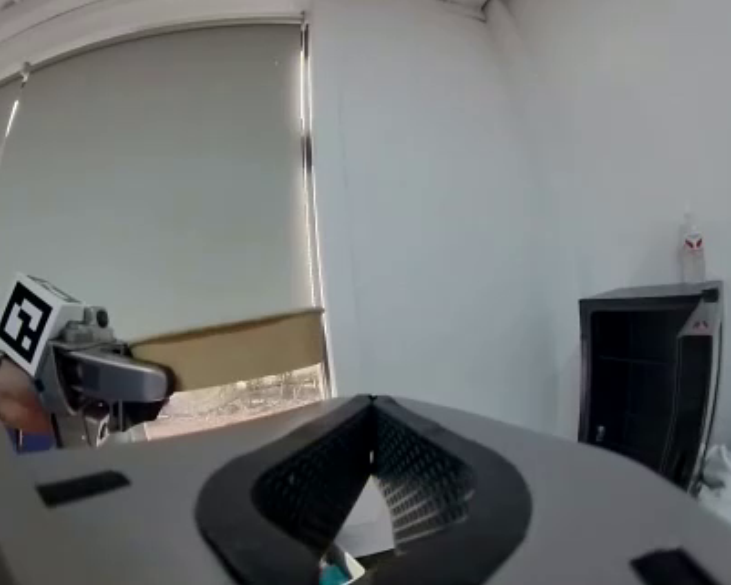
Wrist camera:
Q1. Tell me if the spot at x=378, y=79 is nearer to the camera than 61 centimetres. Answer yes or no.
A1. No.

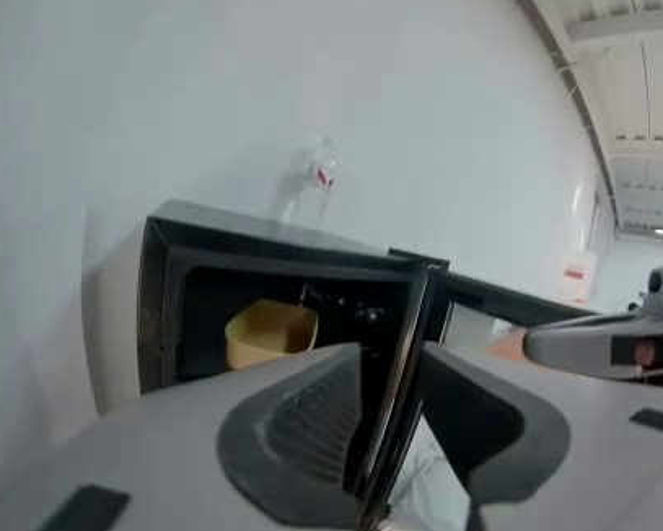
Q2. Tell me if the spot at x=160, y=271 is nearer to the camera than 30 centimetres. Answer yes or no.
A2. Yes.

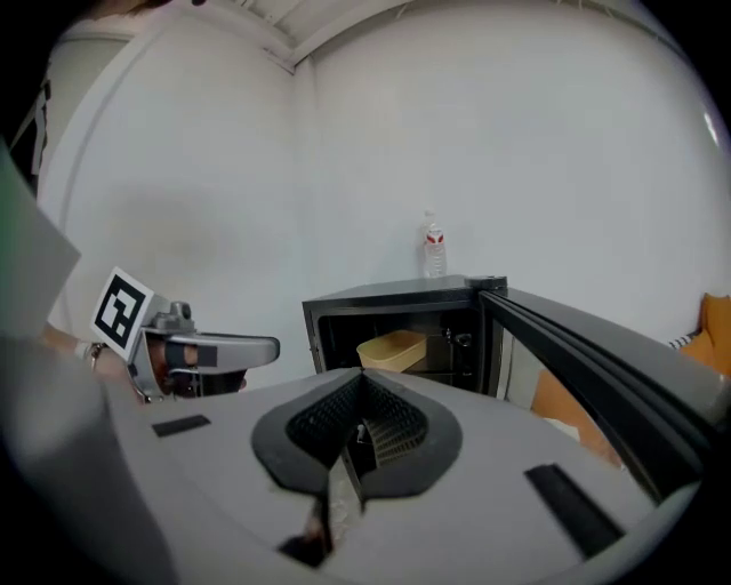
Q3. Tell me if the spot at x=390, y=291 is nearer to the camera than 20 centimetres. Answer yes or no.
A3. No.

